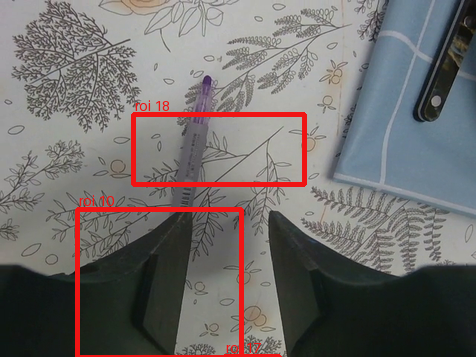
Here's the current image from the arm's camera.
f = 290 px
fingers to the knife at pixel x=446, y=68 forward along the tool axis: 7.4 cm
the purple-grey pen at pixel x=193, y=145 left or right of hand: Left
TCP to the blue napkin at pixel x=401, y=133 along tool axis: 5.1 cm
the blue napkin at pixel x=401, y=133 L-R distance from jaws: Right: 10.3 cm
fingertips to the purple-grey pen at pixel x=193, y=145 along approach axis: 3.5 cm
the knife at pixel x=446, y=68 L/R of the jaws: Right
